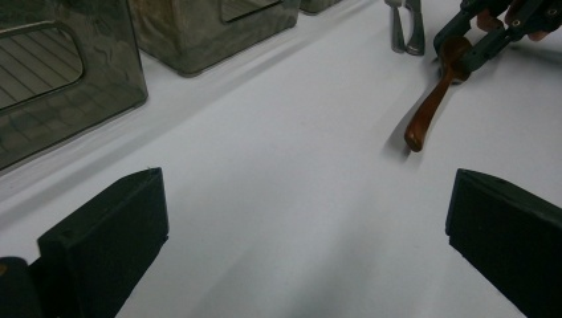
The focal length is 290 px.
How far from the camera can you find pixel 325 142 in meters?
0.192

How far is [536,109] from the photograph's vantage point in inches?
10.07

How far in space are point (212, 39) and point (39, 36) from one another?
0.443ft

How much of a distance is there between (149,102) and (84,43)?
57mm

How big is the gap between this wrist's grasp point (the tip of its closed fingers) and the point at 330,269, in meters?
0.053

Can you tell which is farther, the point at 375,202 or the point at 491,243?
the point at 375,202

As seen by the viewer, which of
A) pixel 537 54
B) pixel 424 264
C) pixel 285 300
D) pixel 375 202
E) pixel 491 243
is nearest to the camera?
pixel 491 243

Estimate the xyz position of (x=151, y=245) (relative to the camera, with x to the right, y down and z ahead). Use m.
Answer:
(-0.035, 0.024, 0.078)

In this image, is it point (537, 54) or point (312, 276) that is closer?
point (312, 276)

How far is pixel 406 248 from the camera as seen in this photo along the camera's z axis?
149 millimetres

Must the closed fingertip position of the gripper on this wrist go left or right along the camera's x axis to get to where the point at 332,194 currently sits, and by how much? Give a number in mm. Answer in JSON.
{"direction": "right", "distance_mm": 20}

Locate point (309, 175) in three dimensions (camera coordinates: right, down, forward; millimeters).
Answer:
(17, 10, 172)

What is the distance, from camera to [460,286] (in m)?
0.140

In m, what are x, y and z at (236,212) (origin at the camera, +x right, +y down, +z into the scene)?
(-0.023, 0.028, 0.150)

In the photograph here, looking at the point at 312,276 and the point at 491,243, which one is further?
the point at 312,276

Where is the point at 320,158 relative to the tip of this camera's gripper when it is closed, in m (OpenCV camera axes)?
(0.015, -0.008, 0.069)

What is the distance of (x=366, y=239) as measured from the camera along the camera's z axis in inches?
5.89

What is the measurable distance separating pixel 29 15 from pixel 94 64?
0.034m

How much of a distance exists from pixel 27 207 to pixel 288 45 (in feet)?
0.741

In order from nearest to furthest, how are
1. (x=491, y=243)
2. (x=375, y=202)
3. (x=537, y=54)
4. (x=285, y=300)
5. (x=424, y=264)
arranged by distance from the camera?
(x=491, y=243), (x=285, y=300), (x=424, y=264), (x=375, y=202), (x=537, y=54)

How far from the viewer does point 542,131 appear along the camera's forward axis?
0.235 meters

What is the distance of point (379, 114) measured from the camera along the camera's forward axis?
0.723 feet

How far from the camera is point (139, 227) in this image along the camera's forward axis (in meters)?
0.073

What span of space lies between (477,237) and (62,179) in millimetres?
181

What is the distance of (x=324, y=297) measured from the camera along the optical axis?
12.8 centimetres

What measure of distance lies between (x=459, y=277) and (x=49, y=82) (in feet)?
0.875

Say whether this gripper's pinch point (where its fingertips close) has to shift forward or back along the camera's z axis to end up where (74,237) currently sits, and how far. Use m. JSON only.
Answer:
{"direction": "back", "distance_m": 0.060}
